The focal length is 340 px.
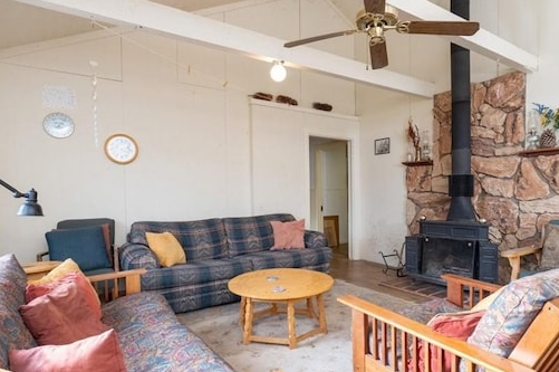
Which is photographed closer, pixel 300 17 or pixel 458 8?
pixel 458 8

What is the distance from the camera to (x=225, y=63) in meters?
4.63

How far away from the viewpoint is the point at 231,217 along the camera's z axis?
4.51 meters

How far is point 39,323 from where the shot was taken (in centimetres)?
141

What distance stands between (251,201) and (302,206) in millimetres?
866

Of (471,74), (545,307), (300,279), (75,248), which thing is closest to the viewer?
(545,307)

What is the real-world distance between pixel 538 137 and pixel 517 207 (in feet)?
2.45

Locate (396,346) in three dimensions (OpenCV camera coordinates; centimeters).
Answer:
(55, 76, 154)

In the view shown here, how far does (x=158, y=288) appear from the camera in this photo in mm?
3127

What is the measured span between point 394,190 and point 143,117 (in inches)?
137

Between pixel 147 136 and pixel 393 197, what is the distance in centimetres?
342

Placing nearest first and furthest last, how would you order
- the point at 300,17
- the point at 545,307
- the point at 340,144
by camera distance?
the point at 545,307 → the point at 300,17 → the point at 340,144

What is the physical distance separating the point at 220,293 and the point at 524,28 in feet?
13.7

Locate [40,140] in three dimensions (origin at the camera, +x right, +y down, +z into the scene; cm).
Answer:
(-237, -45, 360)

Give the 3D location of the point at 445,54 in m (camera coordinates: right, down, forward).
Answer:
(2.15, -1.69, 4.35)

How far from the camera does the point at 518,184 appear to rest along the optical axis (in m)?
3.52

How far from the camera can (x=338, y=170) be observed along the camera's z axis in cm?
687

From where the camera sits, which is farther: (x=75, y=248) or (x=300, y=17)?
(x=300, y=17)

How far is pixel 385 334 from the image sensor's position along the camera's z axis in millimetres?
1557

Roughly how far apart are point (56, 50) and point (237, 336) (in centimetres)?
335

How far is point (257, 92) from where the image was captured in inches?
192

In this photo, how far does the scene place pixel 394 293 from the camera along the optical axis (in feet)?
11.9

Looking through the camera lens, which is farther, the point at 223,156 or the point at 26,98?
the point at 223,156
